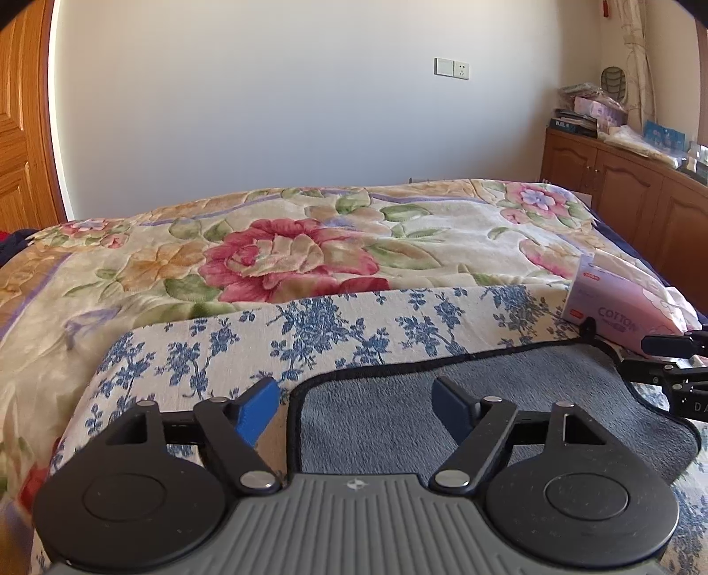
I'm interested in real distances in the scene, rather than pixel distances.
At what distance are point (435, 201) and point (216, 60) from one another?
3.897ft

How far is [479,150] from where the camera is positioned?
4.735 ft

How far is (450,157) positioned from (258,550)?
1669mm

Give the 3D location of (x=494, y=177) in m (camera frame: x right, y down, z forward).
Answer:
(0.715, -0.678, 1.527)

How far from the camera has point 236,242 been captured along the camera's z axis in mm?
528

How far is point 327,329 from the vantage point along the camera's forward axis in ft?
1.049

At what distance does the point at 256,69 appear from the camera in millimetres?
1089

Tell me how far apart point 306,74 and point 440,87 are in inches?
24.12

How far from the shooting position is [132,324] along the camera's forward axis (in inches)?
12.80

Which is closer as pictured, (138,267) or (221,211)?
(138,267)

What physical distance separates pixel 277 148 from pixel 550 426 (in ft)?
4.896

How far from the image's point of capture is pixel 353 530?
0.047 meters

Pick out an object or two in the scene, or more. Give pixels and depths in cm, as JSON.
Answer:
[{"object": "blue-floral cloth", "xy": [310, 327], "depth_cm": 32.1}]

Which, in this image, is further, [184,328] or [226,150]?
[226,150]

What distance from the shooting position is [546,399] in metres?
0.228

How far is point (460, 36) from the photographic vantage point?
3.600 feet

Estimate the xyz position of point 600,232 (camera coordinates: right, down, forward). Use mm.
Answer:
(609, -186, 645)

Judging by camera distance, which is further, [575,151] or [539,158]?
[539,158]
